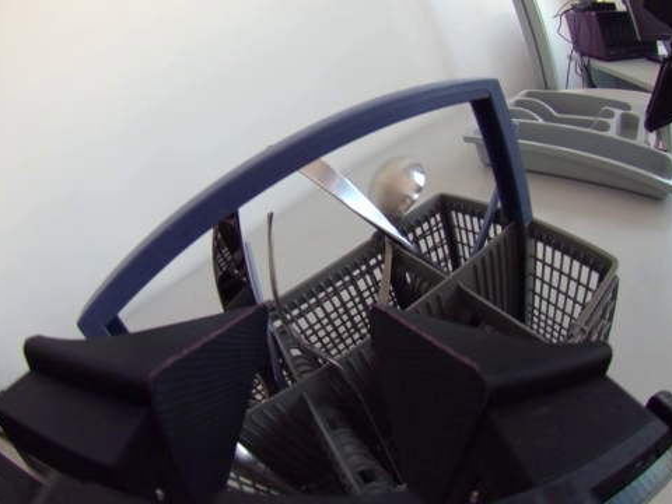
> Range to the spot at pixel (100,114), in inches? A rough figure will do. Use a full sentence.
The spot at pixel (100,114) appears at a camera distance of 17 inches.
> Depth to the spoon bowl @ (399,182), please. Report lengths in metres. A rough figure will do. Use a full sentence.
In camera coordinates, the spoon bowl @ (399,182) has a depth of 0.22 metres.
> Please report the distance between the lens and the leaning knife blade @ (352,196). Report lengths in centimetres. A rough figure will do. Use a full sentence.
The range from the camera to the leaning knife blade @ (352,196) is 20 centimetres.
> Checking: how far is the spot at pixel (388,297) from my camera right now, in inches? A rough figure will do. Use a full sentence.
From where the picture was taken, the spot at pixel (388,297) is about 9 inches away.
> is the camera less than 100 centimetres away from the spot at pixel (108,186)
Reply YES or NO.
YES
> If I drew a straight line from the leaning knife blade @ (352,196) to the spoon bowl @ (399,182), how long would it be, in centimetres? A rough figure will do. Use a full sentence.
The leaning knife blade @ (352,196) and the spoon bowl @ (399,182) sit about 4 centimetres from each other.
